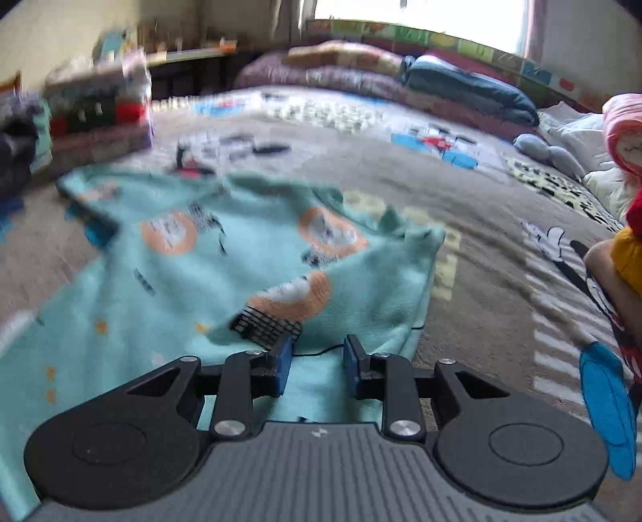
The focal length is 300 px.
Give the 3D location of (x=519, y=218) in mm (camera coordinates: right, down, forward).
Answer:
(282, -73, 345)

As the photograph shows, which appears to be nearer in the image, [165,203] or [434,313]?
[434,313]

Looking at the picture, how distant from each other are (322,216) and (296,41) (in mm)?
1678

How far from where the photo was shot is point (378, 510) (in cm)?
3.7

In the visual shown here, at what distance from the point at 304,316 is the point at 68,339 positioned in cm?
16.7

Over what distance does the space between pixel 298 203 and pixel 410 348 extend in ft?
0.558

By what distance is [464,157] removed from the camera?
0.529 metres

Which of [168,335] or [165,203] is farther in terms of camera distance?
[165,203]

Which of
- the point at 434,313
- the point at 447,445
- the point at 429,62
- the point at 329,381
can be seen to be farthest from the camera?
the point at 429,62

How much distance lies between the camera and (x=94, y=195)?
0.958 feet

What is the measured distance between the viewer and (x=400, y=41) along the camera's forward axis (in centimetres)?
116.4

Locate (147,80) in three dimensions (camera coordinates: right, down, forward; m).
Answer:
(-0.312, -0.348, 0.394)

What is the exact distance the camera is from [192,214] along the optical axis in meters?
0.261

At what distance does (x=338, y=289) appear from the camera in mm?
186

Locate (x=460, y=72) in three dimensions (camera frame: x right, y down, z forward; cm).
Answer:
(56.1, -78.6, 88.8)

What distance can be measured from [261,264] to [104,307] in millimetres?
124

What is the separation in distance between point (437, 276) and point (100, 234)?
0.325 m

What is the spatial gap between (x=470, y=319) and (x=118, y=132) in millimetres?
572

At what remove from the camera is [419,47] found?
1.146 metres

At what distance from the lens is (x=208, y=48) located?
1284 mm

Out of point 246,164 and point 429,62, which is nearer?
point 246,164

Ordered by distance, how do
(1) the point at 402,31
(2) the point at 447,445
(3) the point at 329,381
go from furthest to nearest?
(1) the point at 402,31, (3) the point at 329,381, (2) the point at 447,445

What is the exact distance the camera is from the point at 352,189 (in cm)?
34.9
